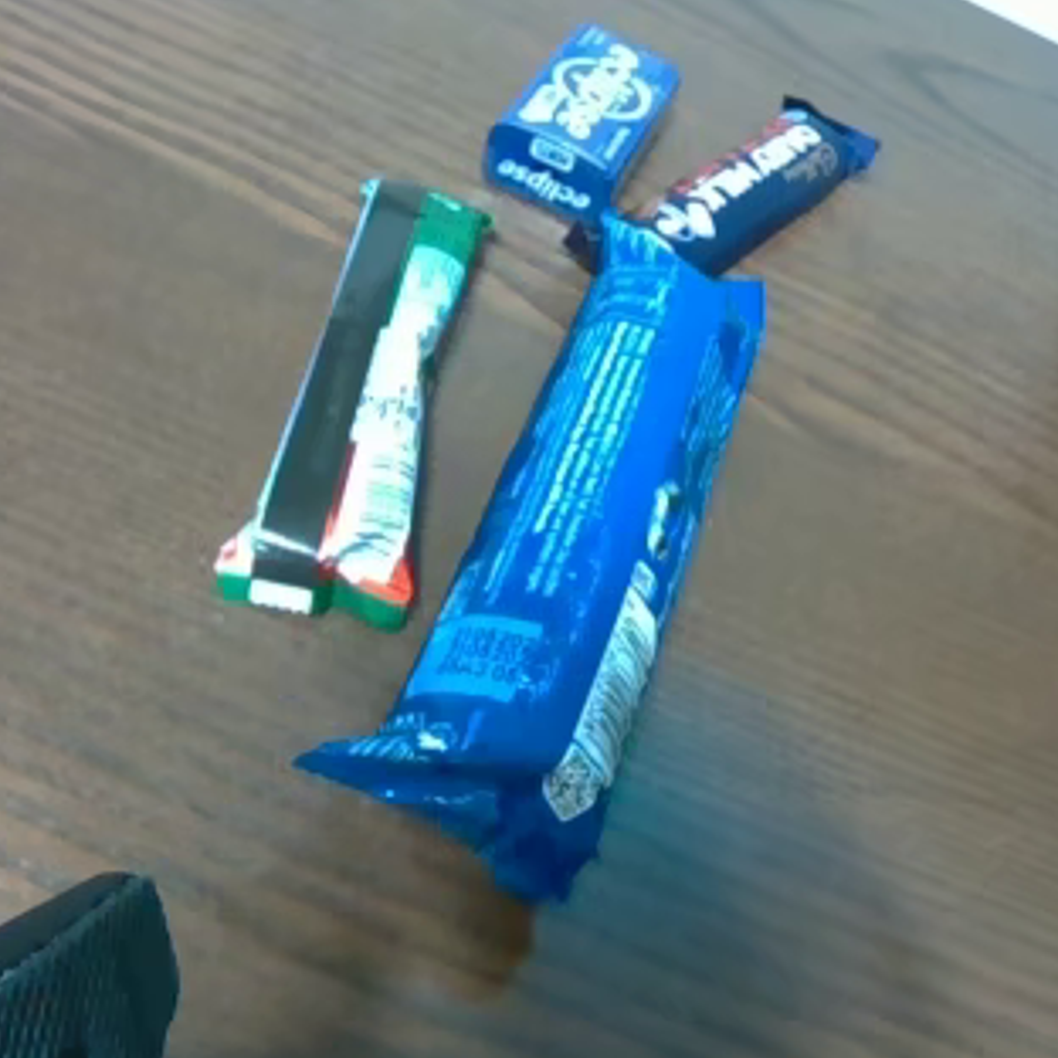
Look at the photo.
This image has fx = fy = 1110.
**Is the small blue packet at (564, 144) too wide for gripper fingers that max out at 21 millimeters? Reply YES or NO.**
YES

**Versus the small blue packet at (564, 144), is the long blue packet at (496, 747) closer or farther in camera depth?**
closer

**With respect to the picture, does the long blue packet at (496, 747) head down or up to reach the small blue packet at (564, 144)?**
up

